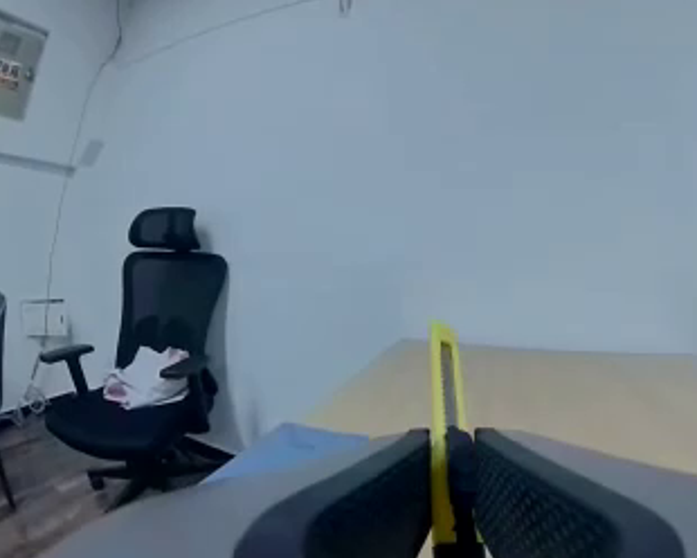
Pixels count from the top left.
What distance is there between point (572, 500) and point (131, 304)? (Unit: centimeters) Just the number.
169.0

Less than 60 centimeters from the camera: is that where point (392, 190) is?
no

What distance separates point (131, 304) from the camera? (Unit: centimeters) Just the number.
142.9

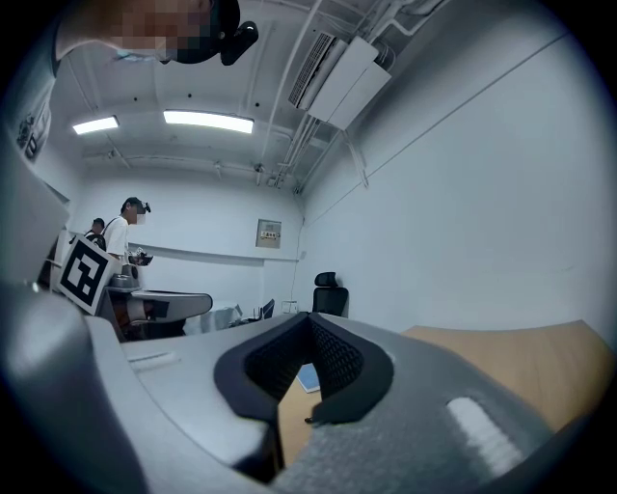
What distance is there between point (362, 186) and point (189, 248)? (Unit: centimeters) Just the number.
266.6

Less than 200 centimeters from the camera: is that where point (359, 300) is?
yes

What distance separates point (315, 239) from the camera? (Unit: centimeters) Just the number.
227.4

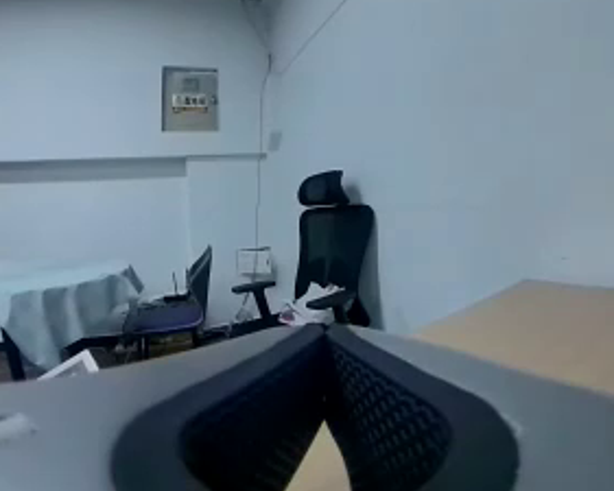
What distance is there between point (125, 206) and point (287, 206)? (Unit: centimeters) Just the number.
118.9

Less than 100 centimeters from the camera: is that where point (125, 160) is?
no

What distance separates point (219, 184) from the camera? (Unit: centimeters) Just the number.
245.4

